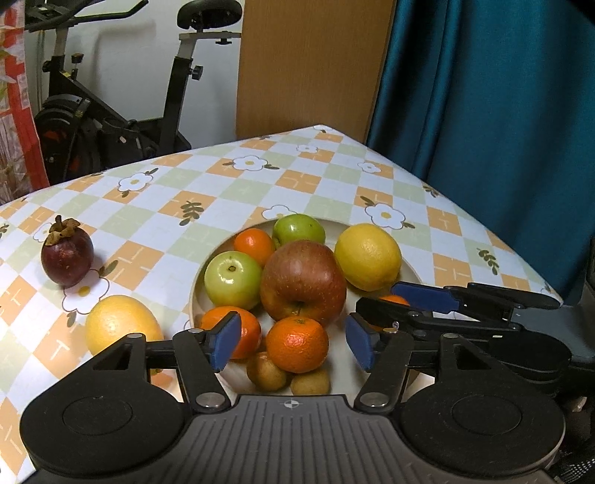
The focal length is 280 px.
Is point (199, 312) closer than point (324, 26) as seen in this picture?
Yes

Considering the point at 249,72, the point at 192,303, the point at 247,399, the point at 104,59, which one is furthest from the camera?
the point at 104,59

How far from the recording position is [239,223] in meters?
0.300

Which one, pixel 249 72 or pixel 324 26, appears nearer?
pixel 324 26

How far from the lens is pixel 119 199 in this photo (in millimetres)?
316

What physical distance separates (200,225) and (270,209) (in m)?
0.085

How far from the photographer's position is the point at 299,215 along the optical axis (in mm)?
246

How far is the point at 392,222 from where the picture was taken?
1.093 ft

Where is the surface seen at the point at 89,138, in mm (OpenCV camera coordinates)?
(-780, -438, 799)

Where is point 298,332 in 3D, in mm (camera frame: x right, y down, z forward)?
(4, 43, 144)

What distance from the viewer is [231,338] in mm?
114

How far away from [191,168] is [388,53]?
0.478 m

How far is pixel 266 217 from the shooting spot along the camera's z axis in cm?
31.5

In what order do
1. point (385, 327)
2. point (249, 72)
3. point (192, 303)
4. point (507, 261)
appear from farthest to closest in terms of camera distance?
point (249, 72), point (507, 261), point (192, 303), point (385, 327)

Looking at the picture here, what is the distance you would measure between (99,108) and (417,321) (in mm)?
1143

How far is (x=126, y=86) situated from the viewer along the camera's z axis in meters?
0.922

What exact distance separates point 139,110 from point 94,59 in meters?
0.383

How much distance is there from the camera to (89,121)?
774 mm

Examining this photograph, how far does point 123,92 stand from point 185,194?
1.087 m

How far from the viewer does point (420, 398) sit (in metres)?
0.057

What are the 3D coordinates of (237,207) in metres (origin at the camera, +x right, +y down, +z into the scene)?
(-0.064, -0.052, 0.322)

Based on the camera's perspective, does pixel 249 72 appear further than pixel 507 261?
Yes

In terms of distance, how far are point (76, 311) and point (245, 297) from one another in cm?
16.4
